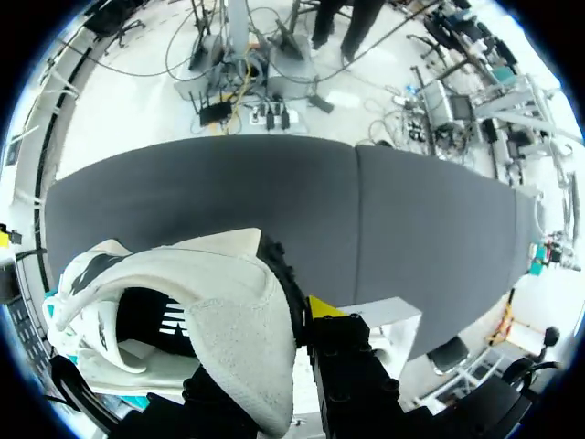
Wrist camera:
**Is it the case that point x=351, y=126 is closer to the camera than point x=419, y=226? True or false?**
False

**Along the camera's viewing axis, how much farther is point x=441, y=130 than point x=164, y=184?**
79.7cm

**what is distance between point x=441, y=130 and point x=351, y=126**
87.4cm

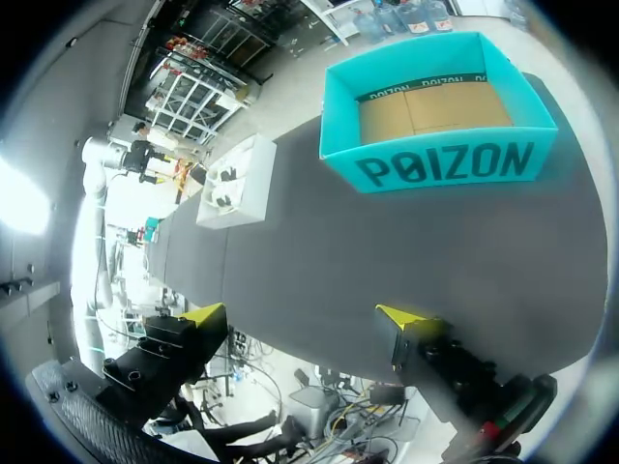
**Is it the case that point x=311, y=80 is closer to the camera than point x=180, y=165? True or false?**
True

**Along the camera's viewing axis, how much farther is point x=242, y=105 than point x=269, y=226?**
224.4cm

**what is distance between point x=311, y=80 and point x=269, y=226**
233.2cm

